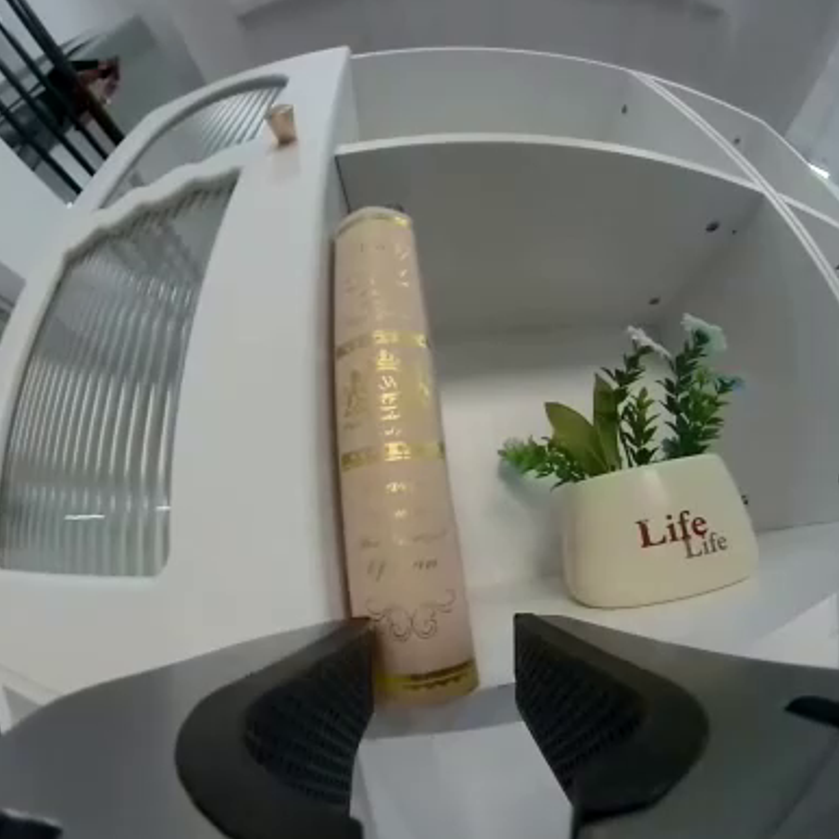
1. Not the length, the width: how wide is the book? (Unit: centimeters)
3.9 centimeters
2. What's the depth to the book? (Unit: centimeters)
10.9 centimeters
